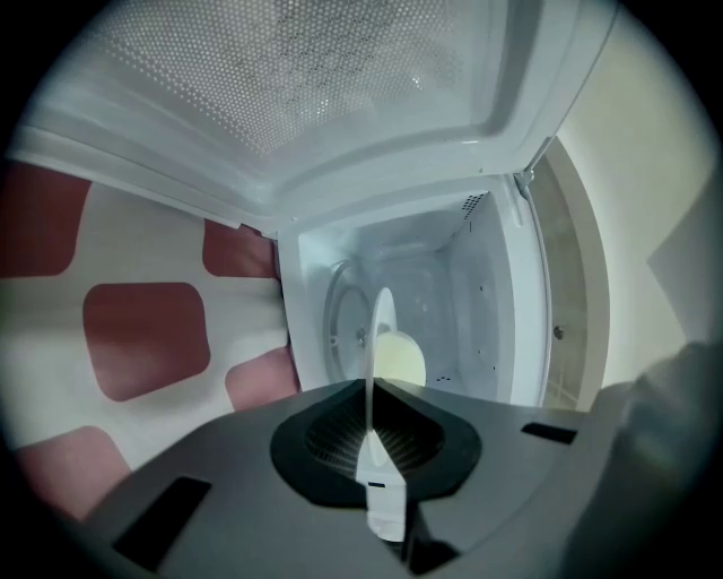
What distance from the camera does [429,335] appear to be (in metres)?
0.368

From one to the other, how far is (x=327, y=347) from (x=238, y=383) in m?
0.089

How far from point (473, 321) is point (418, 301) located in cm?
13.3

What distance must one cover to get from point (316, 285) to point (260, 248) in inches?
2.82

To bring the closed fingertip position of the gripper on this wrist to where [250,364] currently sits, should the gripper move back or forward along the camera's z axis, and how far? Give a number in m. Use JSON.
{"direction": "forward", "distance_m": 0.024}

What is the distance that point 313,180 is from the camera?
98 millimetres

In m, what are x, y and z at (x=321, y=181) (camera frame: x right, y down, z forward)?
(-0.027, -0.074, 0.099)

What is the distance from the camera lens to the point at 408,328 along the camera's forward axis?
1.260 feet

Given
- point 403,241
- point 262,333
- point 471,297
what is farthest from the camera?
point 403,241

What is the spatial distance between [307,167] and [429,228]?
0.208 meters

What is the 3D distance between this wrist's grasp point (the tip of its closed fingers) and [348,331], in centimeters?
12.6

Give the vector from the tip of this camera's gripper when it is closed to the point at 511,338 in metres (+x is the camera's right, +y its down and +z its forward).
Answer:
(0.115, -0.016, 0.003)

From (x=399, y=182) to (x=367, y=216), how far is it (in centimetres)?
4.3

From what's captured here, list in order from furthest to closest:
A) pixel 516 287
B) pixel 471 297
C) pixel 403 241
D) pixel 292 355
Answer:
pixel 403 241
pixel 471 297
pixel 292 355
pixel 516 287

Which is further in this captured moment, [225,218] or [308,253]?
[308,253]

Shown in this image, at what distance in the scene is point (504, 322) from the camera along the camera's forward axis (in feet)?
0.404

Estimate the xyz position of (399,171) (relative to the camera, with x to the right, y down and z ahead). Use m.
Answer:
(0.024, -0.079, 0.096)

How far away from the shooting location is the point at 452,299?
1.111 feet

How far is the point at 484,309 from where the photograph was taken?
218mm

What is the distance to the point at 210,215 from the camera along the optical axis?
0.327ft

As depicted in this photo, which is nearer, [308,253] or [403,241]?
[308,253]

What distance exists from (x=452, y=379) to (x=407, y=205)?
35.8 cm

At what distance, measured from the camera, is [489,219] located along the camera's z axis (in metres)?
0.120

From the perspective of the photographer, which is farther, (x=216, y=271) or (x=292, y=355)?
(x=292, y=355)

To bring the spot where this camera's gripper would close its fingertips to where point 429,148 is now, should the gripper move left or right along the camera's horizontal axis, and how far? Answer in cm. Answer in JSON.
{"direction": "right", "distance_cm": 3.1}

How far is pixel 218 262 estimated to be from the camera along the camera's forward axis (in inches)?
4.62

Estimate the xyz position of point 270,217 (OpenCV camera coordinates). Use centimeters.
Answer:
(-7.7, -6.4, 12.7)
